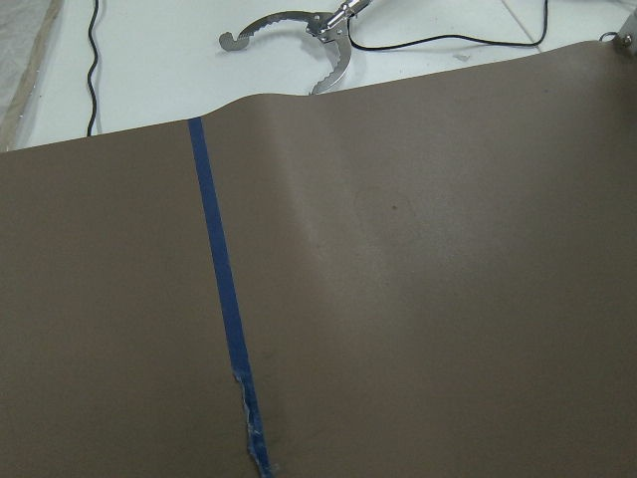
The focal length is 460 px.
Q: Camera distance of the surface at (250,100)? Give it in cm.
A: 36.0
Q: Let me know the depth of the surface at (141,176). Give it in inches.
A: 12.9
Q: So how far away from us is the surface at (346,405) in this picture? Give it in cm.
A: 25.3
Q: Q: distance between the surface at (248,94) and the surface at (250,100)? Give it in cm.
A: 16.8
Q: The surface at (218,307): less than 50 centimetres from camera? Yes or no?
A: yes
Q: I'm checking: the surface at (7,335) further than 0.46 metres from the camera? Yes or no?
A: no
